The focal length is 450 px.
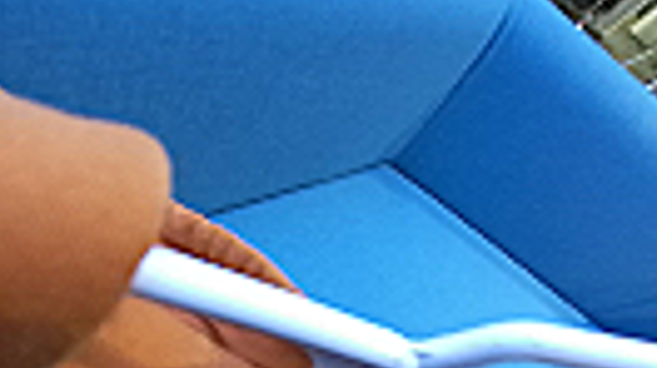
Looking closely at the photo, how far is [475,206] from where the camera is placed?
89.4cm

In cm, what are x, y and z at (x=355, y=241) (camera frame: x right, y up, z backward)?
(4.2, -9.0, -70.0)

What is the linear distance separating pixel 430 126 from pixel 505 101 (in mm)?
130

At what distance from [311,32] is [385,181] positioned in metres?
0.454

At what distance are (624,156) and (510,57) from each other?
0.867 ft

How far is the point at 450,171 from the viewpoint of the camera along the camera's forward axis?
87.4cm

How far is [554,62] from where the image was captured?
76.2 centimetres

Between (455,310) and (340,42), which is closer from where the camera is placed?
(340,42)

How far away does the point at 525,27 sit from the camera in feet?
2.465

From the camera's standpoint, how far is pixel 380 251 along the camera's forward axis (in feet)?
2.344

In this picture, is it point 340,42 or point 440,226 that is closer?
point 340,42

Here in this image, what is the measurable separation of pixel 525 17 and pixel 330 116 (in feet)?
1.282

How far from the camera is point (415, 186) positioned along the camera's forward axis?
897 mm

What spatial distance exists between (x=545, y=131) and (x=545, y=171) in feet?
0.247

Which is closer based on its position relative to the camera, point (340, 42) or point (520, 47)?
point (340, 42)

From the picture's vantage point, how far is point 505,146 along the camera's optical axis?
2.727 ft

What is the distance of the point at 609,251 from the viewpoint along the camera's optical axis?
0.876 meters

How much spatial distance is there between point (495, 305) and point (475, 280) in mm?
53

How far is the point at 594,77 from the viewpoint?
2.515 feet

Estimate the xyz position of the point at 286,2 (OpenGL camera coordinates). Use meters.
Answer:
(-0.037, 0.156, -0.393)

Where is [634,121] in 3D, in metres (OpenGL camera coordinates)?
(0.506, 0.102, -0.783)
